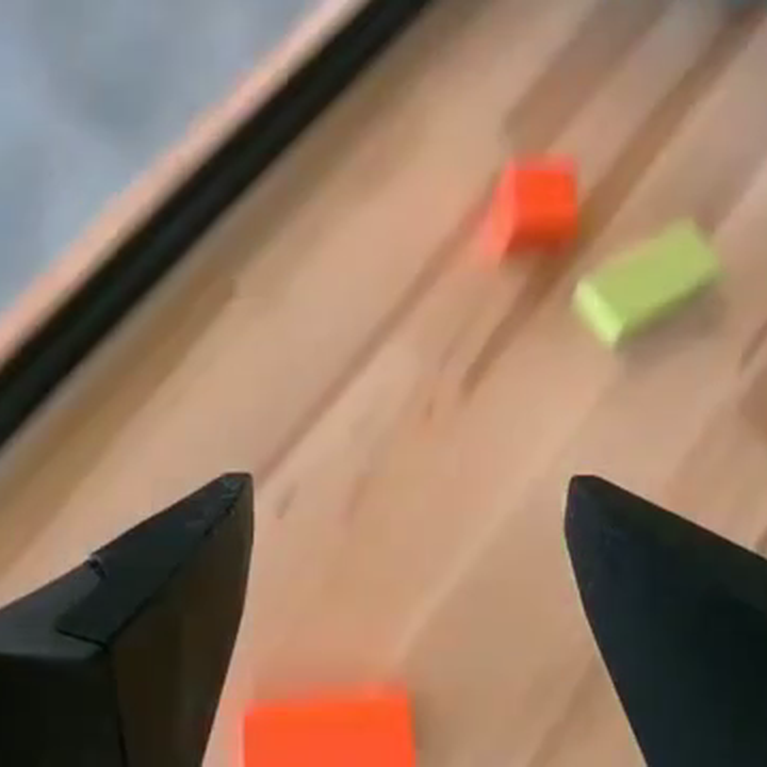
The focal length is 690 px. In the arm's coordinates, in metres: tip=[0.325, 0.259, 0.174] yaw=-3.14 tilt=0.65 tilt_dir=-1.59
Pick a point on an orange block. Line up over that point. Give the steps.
Orange block: pixel (322, 727)
Spot straight below the gripper: (380, 567)
Gap right in the picture ~ -0.022 m
Gap up in the picture ~ -0.057 m
Picture right, in the arm's axes = (cos(yaw), sin(yaw)) = (cos(-3.14), sin(-3.14)) = (-1.000, -0.002)
Picture up, in the arm's axes = (-sin(yaw), cos(yaw)) = (0.002, -1.000)
Move = gap right * picture right + gap up * picture up = -0.022 * (-1.000, -0.002) + (-0.057) * (0.002, -1.000) = (0.022, 0.057) m
Target = tip + move = (0.325, 0.259) + (0.022, 0.057) = (0.347, 0.316) m
Distance to move = sqrt(0.022**2 + 0.057**2) = 0.061 m
Lined up already (within 0.02 m)? 0.061 >= 0.02, so no
